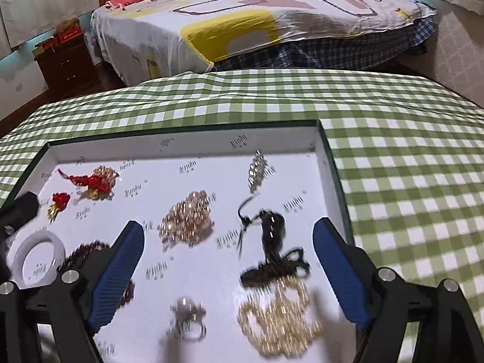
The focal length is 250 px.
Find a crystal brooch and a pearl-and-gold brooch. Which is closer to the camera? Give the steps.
Crystal brooch: pixel (258, 170), depth ≈ 22.8 cm
Pearl-and-gold brooch: pixel (188, 220), depth ≈ 20.1 cm
Depths: 20.1 < 22.8
Closer to the camera: pearl-and-gold brooch
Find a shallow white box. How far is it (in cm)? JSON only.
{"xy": [185, 146], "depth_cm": 25.4}
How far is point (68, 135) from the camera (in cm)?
34.4
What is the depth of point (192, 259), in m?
0.176
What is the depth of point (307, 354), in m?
0.113
